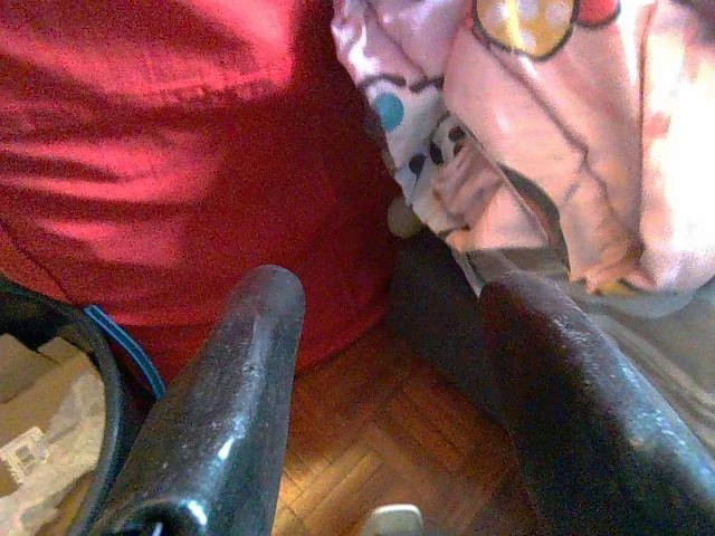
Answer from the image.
The z-distance from the camera to the wooden floor @ (369,448) is 59.7 centimetres.
Depth-wise, of the surface at (419,87) and the surface at (64,88), the nearer is the surface at (64,88).
The estimated depth of the red cushion @ (168,144) from the camera is 31.6 centimetres.
